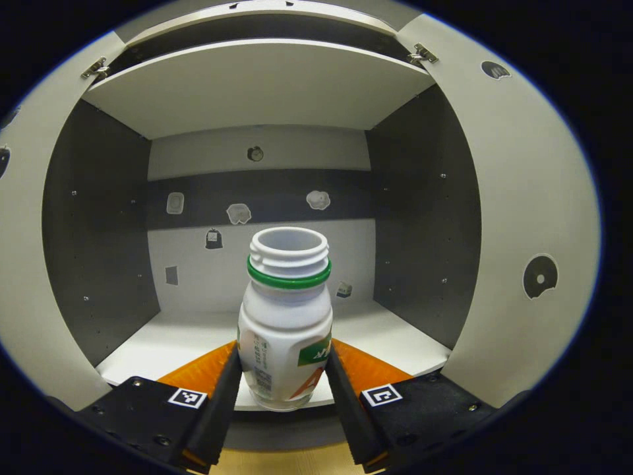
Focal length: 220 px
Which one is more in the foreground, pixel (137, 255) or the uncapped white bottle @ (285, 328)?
The uncapped white bottle @ (285, 328)
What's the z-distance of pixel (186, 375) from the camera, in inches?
2.8 in
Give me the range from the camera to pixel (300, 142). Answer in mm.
391 mm
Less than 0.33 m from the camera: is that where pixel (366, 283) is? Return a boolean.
False
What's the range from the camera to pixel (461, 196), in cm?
21.6 cm
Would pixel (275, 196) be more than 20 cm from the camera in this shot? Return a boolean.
True
